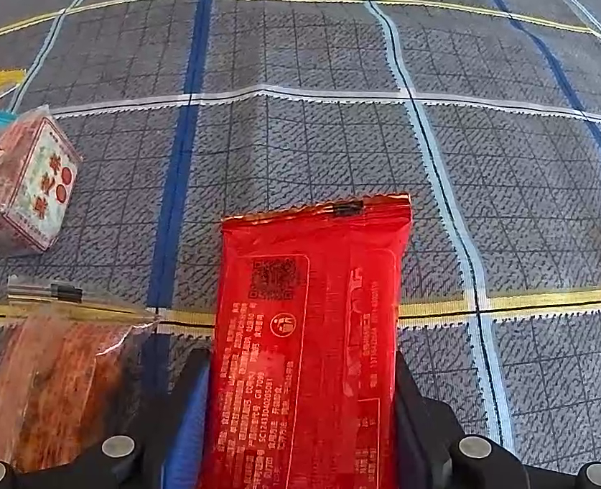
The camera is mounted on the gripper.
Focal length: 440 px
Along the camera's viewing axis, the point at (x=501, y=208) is 0.163 meters out.
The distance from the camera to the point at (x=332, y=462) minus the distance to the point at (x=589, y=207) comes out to -0.074 meters.
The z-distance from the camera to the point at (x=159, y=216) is 0.156 meters.
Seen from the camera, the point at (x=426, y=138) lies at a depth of 0.182 meters.
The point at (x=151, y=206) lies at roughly 0.159 meters from the camera.
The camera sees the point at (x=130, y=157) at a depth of 0.173 meters.
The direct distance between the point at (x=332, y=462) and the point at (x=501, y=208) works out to 0.120 meters.
